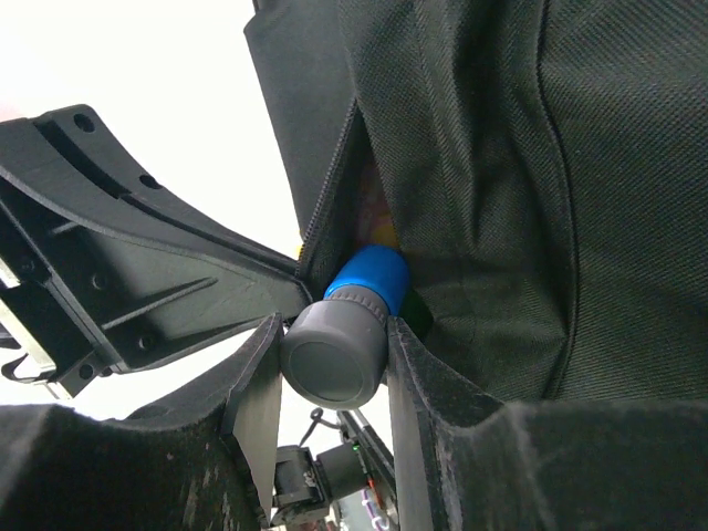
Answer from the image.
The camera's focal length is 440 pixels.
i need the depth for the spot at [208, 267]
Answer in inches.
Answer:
6.2in
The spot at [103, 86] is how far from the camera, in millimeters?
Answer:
587mm
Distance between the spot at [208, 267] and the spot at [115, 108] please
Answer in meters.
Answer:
0.573m
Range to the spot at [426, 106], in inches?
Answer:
5.1in
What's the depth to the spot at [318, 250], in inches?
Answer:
6.0in
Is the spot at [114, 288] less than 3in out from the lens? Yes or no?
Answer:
no
